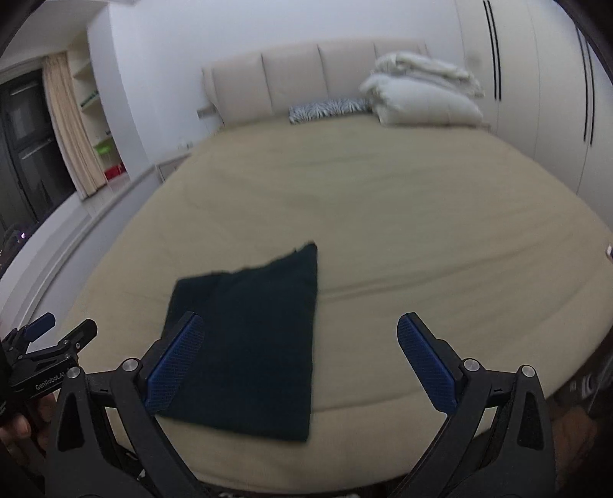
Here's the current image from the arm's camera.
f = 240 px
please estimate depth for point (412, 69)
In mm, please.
approx. 868 millimetres
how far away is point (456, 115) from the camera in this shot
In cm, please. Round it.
approx. 93 centimetres
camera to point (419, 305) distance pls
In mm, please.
approx. 316 millimetres
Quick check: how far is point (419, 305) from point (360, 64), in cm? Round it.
approx. 214 centimetres
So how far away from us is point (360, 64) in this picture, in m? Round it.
approx. 1.53 metres
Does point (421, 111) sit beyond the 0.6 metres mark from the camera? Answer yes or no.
yes
